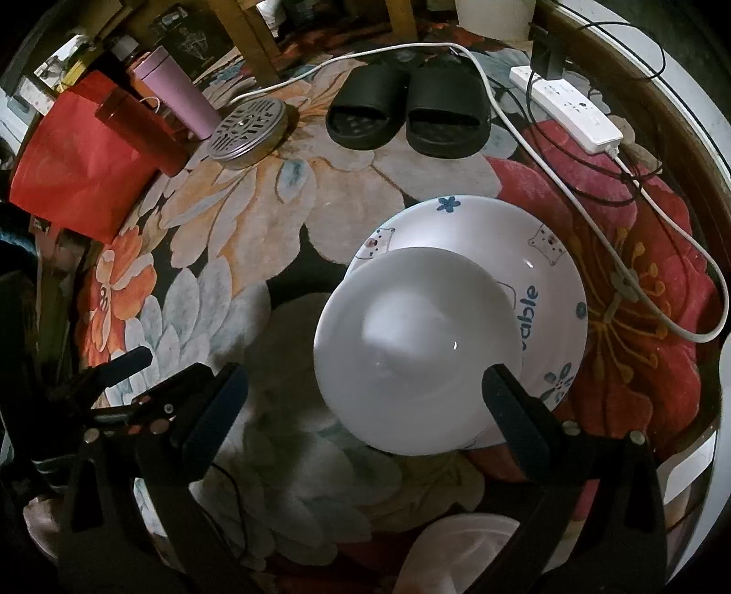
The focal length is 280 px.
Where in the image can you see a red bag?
(73,173)

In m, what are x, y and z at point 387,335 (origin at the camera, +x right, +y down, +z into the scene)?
(0.015, 0.025, 0.158)

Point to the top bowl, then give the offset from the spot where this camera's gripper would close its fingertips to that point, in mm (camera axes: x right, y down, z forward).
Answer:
(421, 352), offset (33, -2, 27)

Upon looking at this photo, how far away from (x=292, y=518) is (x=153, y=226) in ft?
1.626

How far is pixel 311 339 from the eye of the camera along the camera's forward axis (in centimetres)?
26.4

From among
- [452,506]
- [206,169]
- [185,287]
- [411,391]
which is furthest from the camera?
[206,169]

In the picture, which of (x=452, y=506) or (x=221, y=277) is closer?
(x=452, y=506)

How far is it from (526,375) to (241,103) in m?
0.617

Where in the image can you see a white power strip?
(567, 107)

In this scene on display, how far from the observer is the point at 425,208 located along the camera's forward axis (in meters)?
0.207

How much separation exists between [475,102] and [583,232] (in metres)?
0.193

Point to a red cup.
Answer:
(141, 133)

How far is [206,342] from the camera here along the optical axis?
0.295m

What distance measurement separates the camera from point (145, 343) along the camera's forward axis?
0.325 meters

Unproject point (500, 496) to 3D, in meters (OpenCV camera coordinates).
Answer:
(0.122, 0.180, 0.174)

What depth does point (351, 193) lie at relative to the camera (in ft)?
0.984

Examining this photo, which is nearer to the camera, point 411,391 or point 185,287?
point 411,391

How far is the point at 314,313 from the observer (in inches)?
10.67

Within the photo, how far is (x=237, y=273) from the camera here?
30.8cm

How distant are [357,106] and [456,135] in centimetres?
12.2

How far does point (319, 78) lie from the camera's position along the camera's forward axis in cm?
39.3
